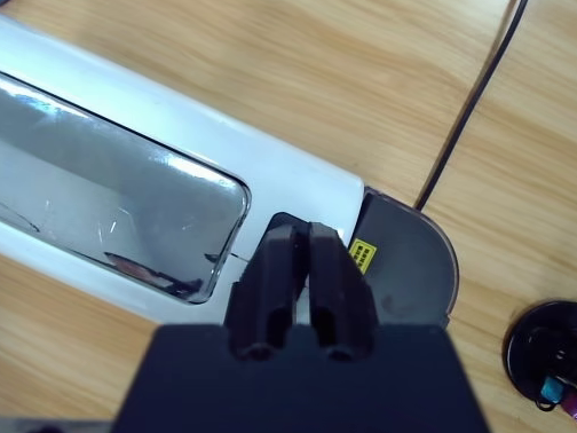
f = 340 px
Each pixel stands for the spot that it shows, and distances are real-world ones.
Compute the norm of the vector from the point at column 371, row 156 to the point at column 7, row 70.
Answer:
28.0 centimetres
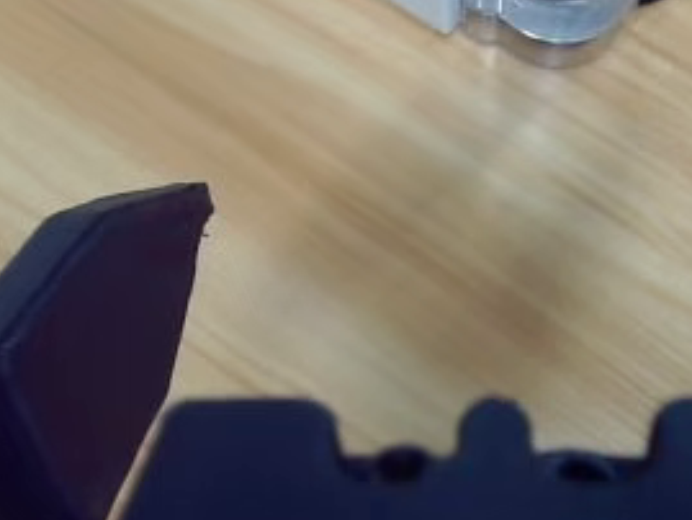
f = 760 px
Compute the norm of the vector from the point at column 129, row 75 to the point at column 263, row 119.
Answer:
6.7 centimetres
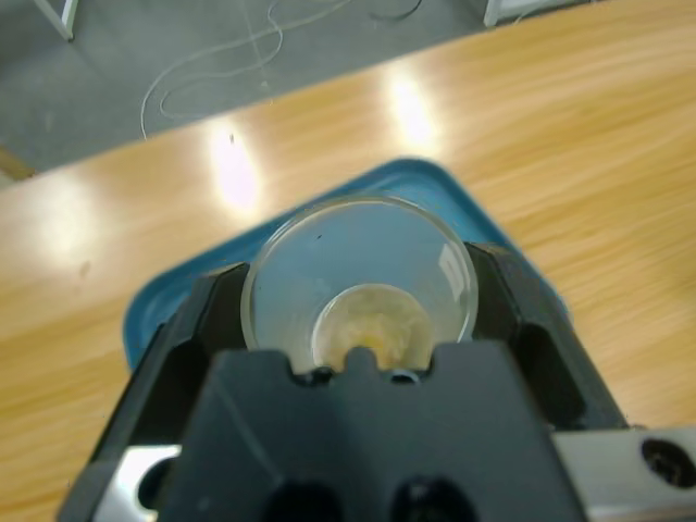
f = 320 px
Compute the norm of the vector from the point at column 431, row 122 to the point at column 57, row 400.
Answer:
32.5 centimetres
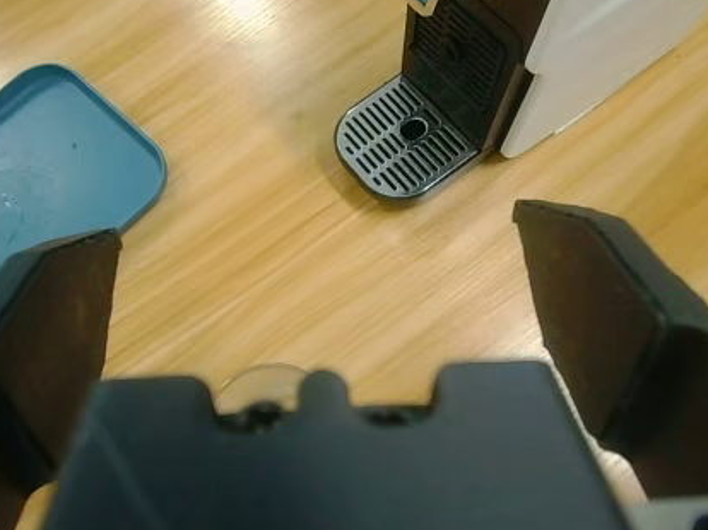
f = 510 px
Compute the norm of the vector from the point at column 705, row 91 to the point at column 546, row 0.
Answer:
23.6 centimetres
